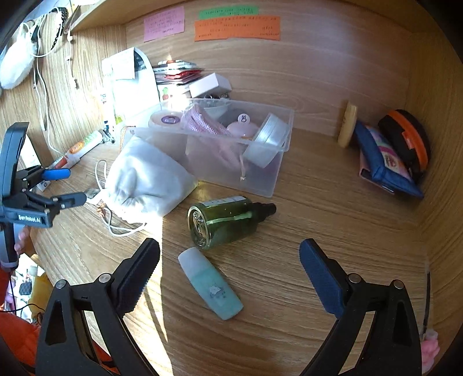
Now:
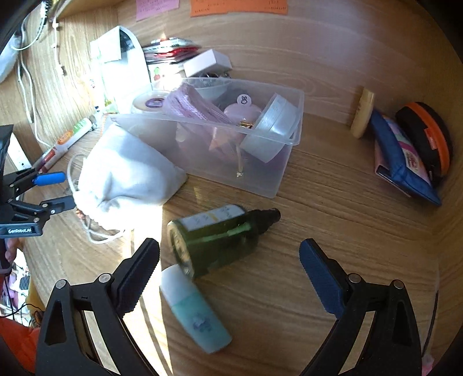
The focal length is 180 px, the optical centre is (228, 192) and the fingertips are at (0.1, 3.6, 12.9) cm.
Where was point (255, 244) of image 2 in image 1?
[256, 228]
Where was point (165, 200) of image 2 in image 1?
[181, 199]
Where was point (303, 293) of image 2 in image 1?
[299, 269]
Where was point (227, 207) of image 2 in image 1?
[234, 197]
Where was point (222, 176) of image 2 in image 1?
[228, 181]
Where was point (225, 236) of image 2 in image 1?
[232, 219]
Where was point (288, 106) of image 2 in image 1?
[279, 123]
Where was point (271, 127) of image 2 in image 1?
[266, 139]
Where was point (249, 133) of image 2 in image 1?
[250, 144]
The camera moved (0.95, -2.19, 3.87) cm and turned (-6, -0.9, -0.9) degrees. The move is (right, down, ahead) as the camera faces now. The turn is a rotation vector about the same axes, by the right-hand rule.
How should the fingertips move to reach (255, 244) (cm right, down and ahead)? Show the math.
Same point in image 1: (256, 228)
Lens distortion: small
Corrected for the turn = (256, 228) rotated by (6, 0.9, 0.9) degrees = (258, 209)
Shift in y = 209 − 244 = -35 px
Pixels from centre = 209 − 192 = 17 px
Depth = (focal length × move down − pixels from centre × move ahead) / shift = (180 × (-2.19) − 17 × 3.87) / (-35) = (-394.2 − 65.79) / (-35) = -459.99 / (-35) = 13.1 cm
Right of the camera = (x − centre x) × depth / focal length = (255 − 228) × 13.1 / 180 = 2.0 cm
Down from the camera = (y − centre y) × depth / focal length = (244 − 192) × 13.1 / 180 = 3.8 cm
From the fingertips = (right, down, depth) − fingertips = (2.0, 3.8, 13.1) − (0.1, 3.6, 12.9) = (1.9, 0.2, 0.2) cm
Would the fingertips close on that exact spot? yes
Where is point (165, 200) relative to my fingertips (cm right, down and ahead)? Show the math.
Same point in image 1: (181, 199)
Lens distortion: small
Corrected for the turn = (181, 199) rotated by (6, 0.9, 0.9) degrees = (184, 179)
Shift in y = 179 − 200 = -21 px
Pixels from centre = 179 − 192 = -13 px
Depth = (focal length × move down − pixels from centre × move ahead) / shift = (180 × (-2.19) − (-13) × 3.87) / (-21) = (-394.2 − (-50.31)) / (-21) = -343.89 / (-21) = 16.4 cm
Right of the camera ≈ -6.0 cm
Down from the camera ≈ 0.7 cm
From the fingertips = (right, down, depth) − fingertips = (-6.0, 0.7, 16.4) − (0.1, 3.6, 12.9) = (-6.1, -2.9, 3.5) cm
Would the fingertips close on that exact spot? no
